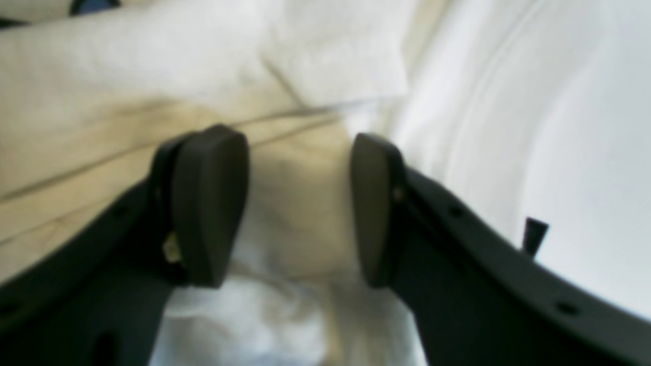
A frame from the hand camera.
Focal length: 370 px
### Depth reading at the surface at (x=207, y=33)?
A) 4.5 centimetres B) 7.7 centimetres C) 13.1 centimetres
C

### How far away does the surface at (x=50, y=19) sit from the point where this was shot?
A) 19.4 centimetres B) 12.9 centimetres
B

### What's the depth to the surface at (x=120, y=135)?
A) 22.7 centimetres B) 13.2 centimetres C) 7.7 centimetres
B

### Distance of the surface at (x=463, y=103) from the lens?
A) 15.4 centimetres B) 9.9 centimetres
A

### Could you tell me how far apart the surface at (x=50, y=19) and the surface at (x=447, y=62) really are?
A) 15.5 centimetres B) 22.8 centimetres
A

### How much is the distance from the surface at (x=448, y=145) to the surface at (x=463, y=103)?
1.8 centimetres.

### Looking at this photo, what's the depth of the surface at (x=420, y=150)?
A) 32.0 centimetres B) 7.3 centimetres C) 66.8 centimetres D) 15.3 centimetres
D

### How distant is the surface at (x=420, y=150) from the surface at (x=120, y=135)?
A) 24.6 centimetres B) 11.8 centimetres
B

